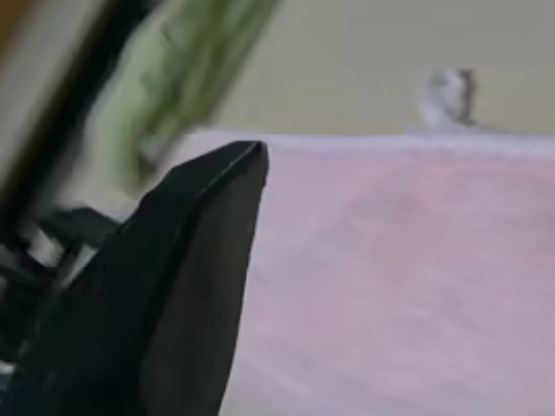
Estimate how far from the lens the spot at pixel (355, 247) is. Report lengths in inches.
Estimated at 12.9 inches.
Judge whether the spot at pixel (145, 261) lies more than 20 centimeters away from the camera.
no
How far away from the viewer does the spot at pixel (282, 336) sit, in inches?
13.7 inches.
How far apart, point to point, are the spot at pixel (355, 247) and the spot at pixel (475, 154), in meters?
Estimated: 0.064 meters.
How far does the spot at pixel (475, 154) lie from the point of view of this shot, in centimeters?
That's 29.0 centimeters.
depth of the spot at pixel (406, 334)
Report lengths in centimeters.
It's about 28.1 centimeters away.
